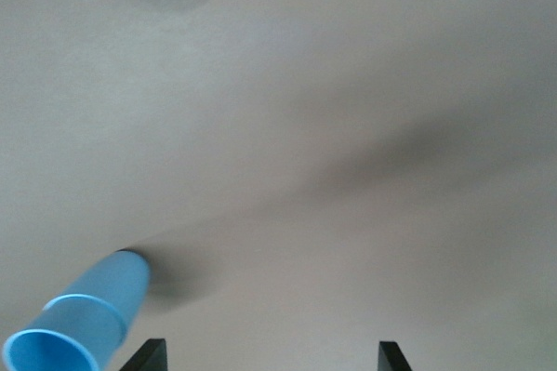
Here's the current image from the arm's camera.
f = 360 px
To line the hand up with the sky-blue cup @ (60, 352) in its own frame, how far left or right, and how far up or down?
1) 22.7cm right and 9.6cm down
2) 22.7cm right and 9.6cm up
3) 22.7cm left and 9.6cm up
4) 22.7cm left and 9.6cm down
4) 22.7cm left and 9.6cm down

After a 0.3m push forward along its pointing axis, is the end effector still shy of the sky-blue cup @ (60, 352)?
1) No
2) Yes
1) No

